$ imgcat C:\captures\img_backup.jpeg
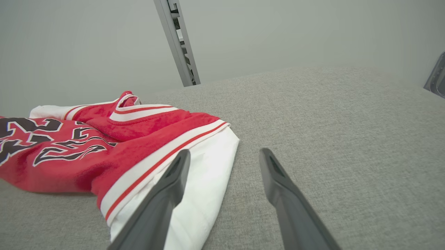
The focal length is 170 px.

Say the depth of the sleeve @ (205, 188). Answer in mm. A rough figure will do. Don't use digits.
one hundred forty millimetres
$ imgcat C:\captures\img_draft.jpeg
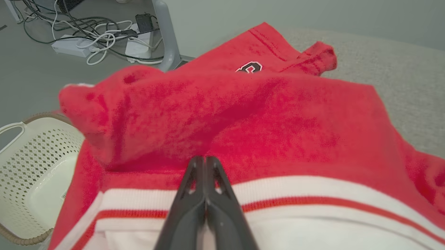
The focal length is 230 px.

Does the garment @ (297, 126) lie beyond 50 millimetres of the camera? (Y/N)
Y
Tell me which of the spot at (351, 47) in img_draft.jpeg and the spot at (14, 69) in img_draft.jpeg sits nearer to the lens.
the spot at (351, 47) in img_draft.jpeg
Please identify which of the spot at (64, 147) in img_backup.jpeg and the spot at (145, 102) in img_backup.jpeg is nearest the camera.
the spot at (64, 147) in img_backup.jpeg
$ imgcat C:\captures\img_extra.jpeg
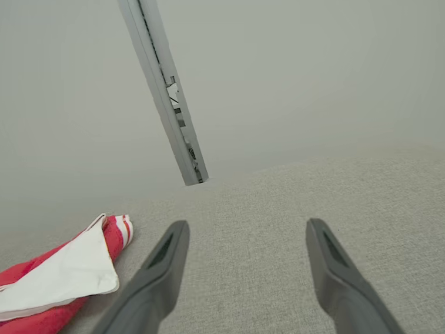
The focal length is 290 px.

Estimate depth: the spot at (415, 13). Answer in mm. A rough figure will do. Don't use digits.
six hundred thirty-three millimetres
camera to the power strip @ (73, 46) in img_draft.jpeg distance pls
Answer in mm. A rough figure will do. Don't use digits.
eight hundred eighty-one millimetres
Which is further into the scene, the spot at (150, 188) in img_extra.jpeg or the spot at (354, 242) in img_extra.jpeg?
the spot at (150, 188) in img_extra.jpeg
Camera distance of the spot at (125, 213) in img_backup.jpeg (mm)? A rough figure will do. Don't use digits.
one hundred twenty-nine millimetres
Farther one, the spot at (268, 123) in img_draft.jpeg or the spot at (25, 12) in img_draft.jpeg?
the spot at (25, 12) in img_draft.jpeg
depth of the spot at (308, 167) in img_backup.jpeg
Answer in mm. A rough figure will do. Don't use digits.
one hundred fifty-six millimetres
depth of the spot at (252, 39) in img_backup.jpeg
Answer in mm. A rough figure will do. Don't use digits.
five hundred sixty-eight millimetres
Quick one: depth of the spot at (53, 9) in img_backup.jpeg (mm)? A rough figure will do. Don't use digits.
four hundred seventy-four millimetres
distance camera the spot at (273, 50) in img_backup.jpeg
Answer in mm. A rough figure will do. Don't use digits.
five hundred ninety-three millimetres
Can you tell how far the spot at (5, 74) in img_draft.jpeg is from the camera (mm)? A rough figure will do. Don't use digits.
eight hundred fourteen millimetres
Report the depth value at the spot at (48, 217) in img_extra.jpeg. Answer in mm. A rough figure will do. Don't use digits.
seven hundred ninety millimetres
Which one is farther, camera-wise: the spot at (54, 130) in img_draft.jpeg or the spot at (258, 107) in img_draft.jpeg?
the spot at (54, 130) in img_draft.jpeg
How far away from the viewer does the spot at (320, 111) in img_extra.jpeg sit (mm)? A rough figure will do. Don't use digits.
seven hundred thirteen millimetres
